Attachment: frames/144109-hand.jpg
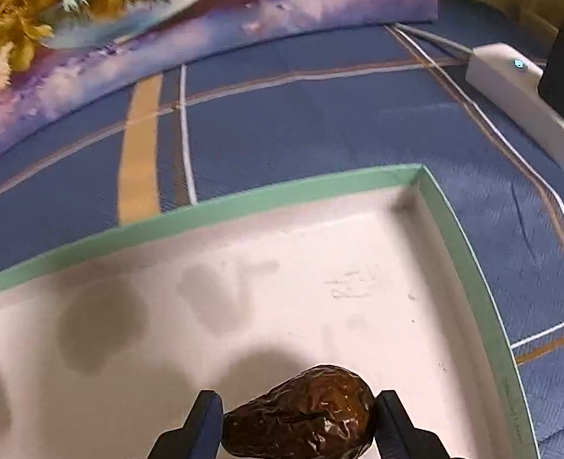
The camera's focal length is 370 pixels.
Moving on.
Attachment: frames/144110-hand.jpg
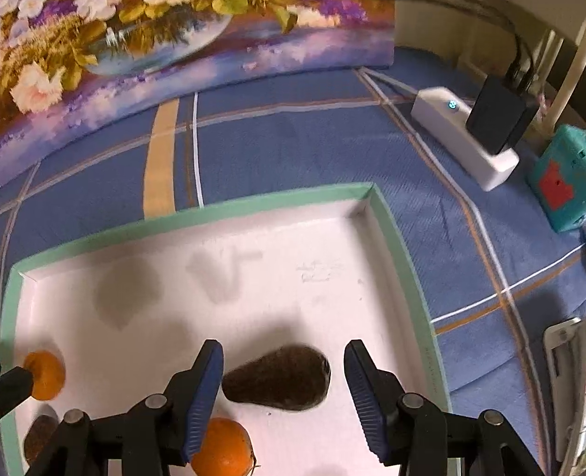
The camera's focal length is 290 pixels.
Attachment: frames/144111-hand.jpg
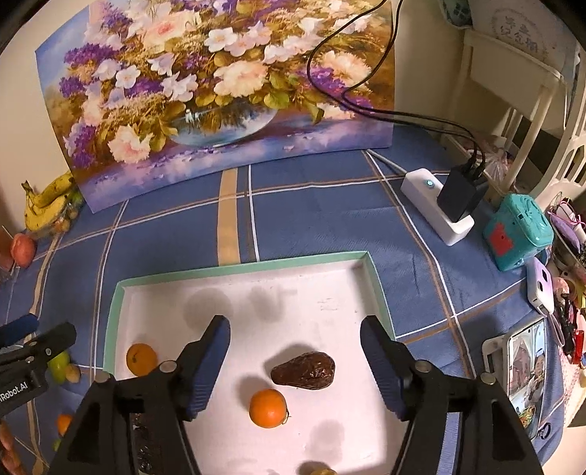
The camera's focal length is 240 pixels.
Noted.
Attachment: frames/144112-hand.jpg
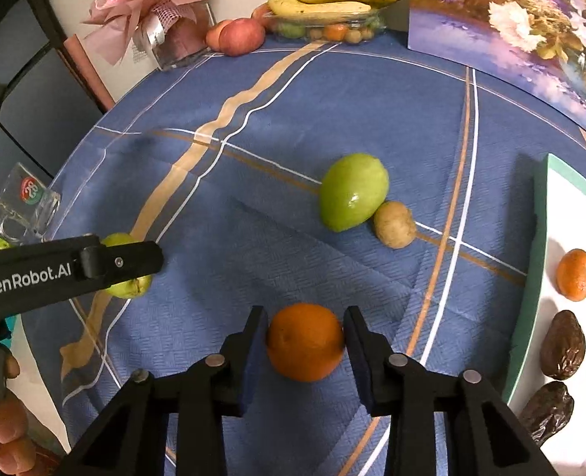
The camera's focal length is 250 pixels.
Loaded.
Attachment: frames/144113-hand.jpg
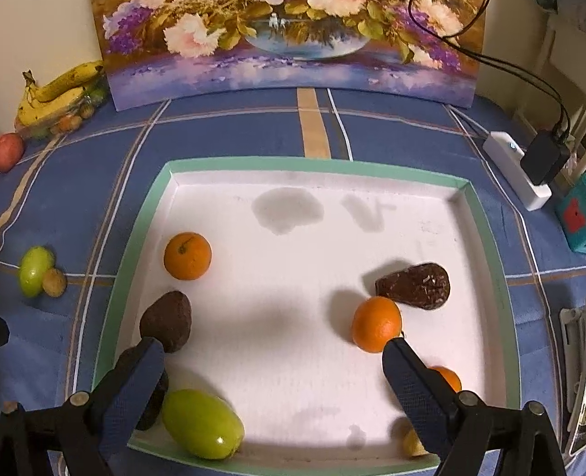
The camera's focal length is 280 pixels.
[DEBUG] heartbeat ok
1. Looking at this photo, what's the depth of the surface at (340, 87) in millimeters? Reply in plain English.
It's roughly 358 millimeters from the lens.
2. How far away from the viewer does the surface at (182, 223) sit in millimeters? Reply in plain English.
Roughly 224 millimeters.
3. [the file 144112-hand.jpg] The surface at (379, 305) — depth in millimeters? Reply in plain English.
127 millimeters, roughly.
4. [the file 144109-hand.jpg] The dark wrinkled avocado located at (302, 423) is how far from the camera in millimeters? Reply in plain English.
That's 90 millimeters.
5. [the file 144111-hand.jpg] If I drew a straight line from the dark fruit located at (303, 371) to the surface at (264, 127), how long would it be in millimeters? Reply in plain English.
Just about 320 millimeters.
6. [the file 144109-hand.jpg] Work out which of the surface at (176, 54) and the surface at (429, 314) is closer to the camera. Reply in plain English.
That would be the surface at (429, 314).
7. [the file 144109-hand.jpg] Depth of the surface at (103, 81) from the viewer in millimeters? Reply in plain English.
286 millimeters, roughly.
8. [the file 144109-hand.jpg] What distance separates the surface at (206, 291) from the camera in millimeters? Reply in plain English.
Roughly 167 millimeters.
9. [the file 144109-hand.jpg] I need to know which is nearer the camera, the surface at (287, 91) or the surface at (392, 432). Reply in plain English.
Should be the surface at (392, 432).
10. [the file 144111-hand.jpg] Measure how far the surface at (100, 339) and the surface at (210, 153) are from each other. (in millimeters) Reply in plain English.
Close to 311 millimeters.
